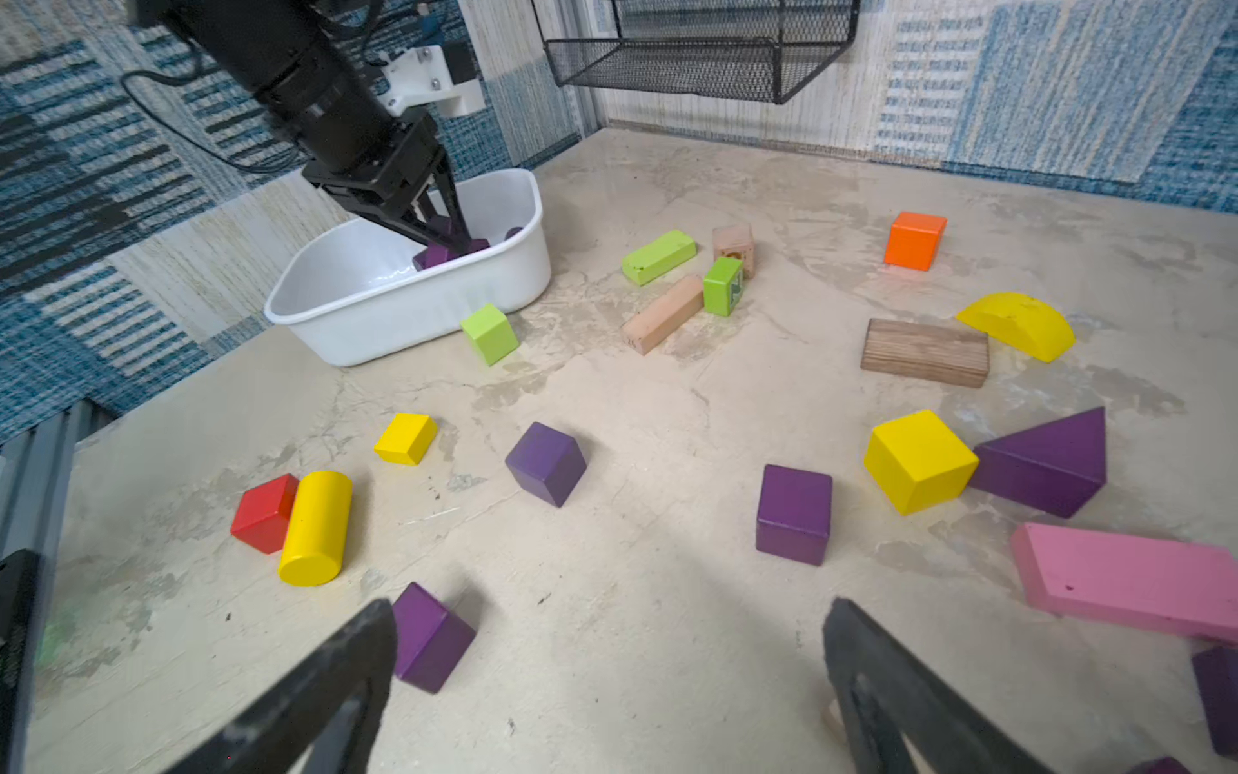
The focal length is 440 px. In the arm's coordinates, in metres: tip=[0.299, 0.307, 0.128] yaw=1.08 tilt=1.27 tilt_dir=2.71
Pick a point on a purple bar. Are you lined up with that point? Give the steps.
Purple bar: at (797, 493)
Spot straight below the gripper: (675, 739)
Error right in the image: about 0.066 m
Error up in the image: about 0.077 m
Image right, in the arm's axes = (cos(yaw), sin(yaw)) = (cos(1.08), sin(1.08)) = (0.471, 0.882)
Image up, in the arm's axes = (-sin(yaw), cos(yaw)) = (-0.882, 0.471)
Move = error right * image right + error up * image up = 0.066 * (0.471, 0.882) + 0.077 * (-0.882, 0.471) = (-0.037, 0.094) m
Goal = tip + move = (0.299, 0.307) + (-0.037, 0.094) = (0.262, 0.401) m
Length of the move = sqrt((-0.037)^2 + 0.094^2) = 0.101 m
Lined up (within 0.02 m)? 0.101 >= 0.02, so no
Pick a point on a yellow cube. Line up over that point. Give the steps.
Yellow cube: at (917, 460)
Spot straight below the gripper: (675, 739)
Error right in the image: about 0.121 m
Error up in the image: about 0.085 m
Image right, in the arm's axes = (cos(yaw), sin(yaw)) = (cos(1.08), sin(1.08)) = (0.471, 0.882)
Image up, in the arm's axes = (-sin(yaw), cos(yaw)) = (-0.882, 0.471)
Move = error right * image right + error up * image up = 0.121 * (0.471, 0.882) + 0.085 * (-0.882, 0.471) = (-0.018, 0.147) m
Goal = tip + move = (0.299, 0.307) + (-0.018, 0.147) = (0.281, 0.454) m
Length of the move = sqrt((-0.018)^2 + 0.147^2) = 0.148 m
Lined up before the move (within 0.02 m)? 0.148 >= 0.02, so no
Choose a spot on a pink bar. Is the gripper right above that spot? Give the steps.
Pink bar: at (1115, 578)
Spot straight below the gripper: (675, 739)
Error right in the image: about 0.173 m
Error up in the image: about 0.038 m
Image right, in the arm's axes = (cos(yaw), sin(yaw)) = (cos(1.08), sin(1.08)) = (0.471, 0.882)
Image up, in the arm's axes = (-sin(yaw), cos(yaw)) = (-0.882, 0.471)
Move = error right * image right + error up * image up = 0.173 * (0.471, 0.882) + 0.038 * (-0.882, 0.471) = (0.048, 0.170) m
Goal = tip + move = (0.299, 0.307) + (0.048, 0.170) = (0.347, 0.477) m
Length of the move = sqrt(0.048^2 + 0.170^2) = 0.177 m
Lined up (within 0.02 m)? 0.177 >= 0.02, so no
